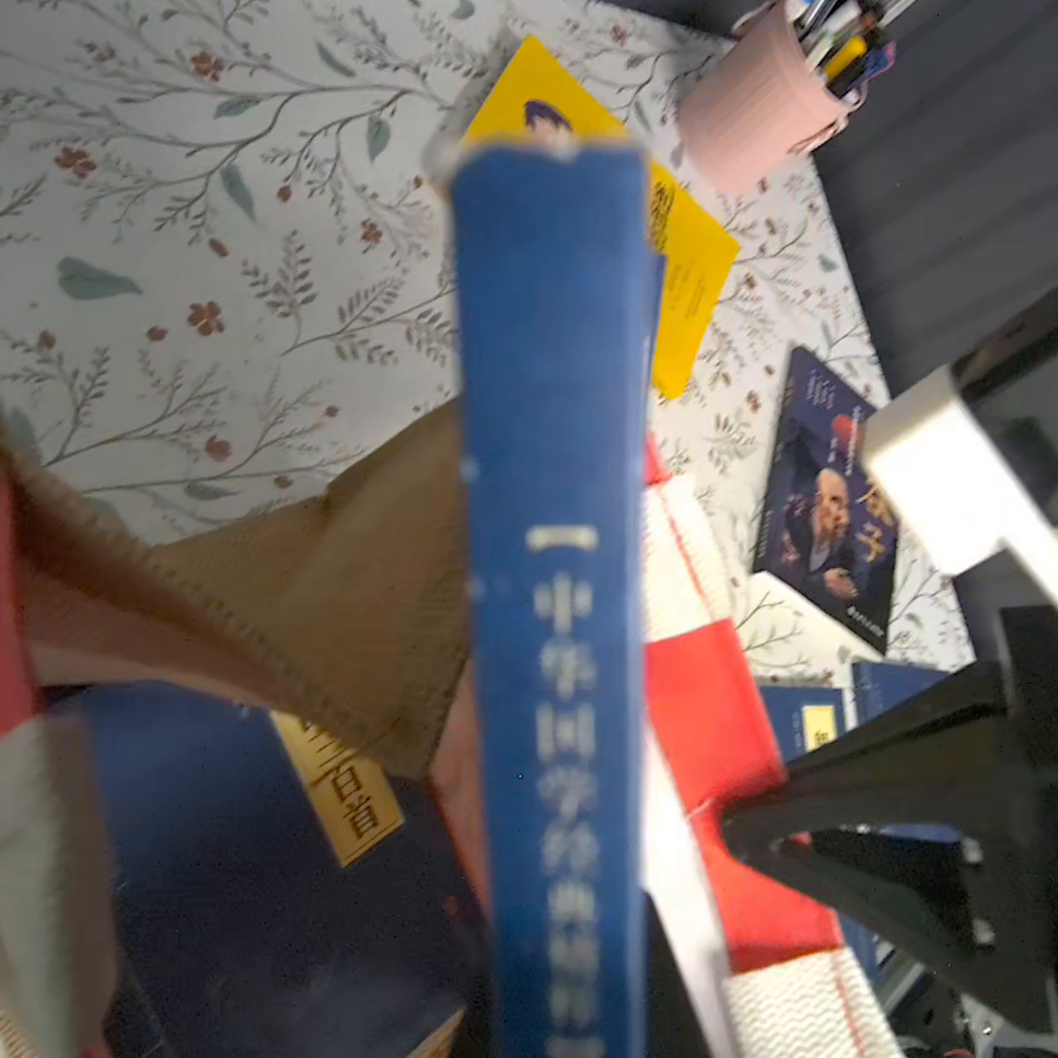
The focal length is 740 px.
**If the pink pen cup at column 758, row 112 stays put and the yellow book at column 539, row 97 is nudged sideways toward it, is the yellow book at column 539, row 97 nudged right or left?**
right

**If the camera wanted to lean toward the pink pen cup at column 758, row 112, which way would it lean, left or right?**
right

